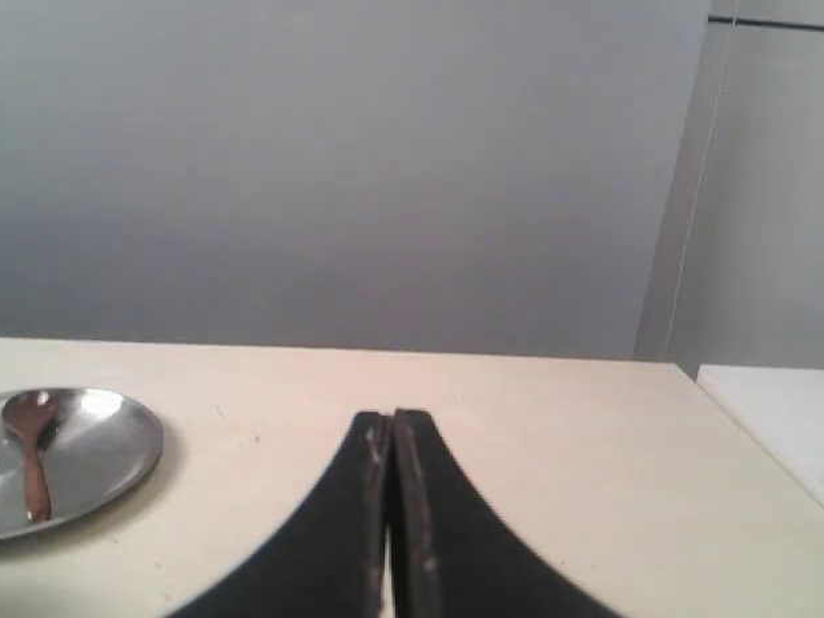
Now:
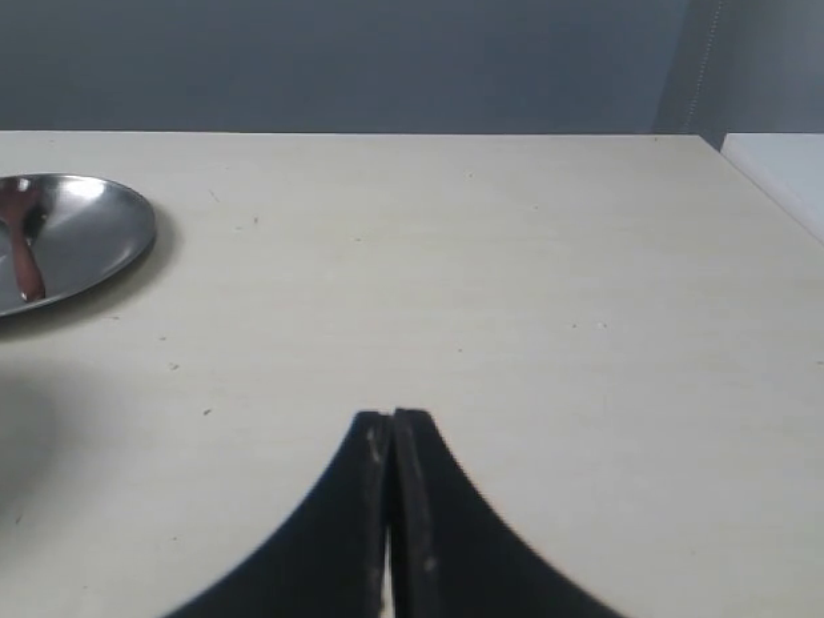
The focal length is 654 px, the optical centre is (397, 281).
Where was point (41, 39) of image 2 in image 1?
[75, 253]
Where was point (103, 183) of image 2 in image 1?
[117, 397]
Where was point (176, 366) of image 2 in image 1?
[170, 598]
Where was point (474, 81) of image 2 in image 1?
[466, 298]
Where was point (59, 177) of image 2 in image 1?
[77, 391]
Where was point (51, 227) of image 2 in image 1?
[63, 440]
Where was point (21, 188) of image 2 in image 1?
[41, 402]
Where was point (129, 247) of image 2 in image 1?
[137, 465]
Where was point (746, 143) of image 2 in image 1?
[718, 374]
